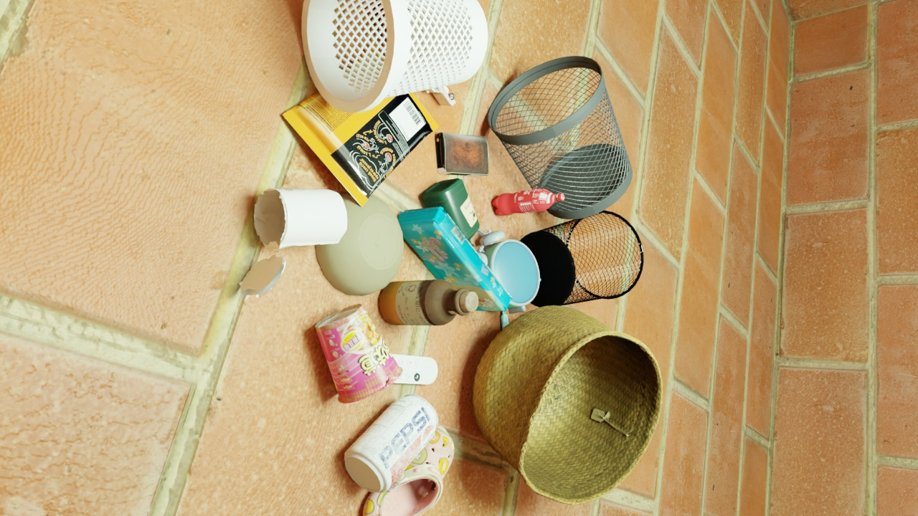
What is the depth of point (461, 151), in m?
1.139
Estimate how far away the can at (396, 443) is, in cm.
94.4
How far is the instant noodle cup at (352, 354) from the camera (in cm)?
89.5
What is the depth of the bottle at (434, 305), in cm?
96.3
